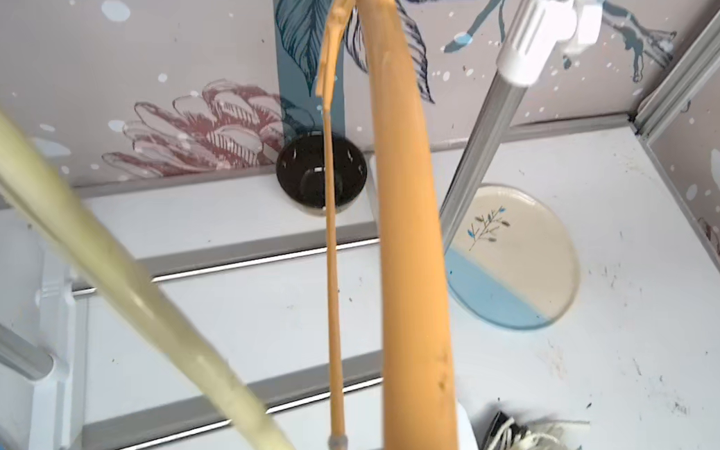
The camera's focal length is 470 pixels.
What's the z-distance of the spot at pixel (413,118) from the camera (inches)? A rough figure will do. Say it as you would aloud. four inches
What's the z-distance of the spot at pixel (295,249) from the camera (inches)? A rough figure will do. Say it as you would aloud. twenty-four inches
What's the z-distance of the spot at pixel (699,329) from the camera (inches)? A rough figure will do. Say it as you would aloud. twenty-four inches
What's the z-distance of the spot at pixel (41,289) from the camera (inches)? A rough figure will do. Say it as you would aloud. twenty inches
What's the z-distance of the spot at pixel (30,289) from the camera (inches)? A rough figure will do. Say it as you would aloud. twenty-two inches
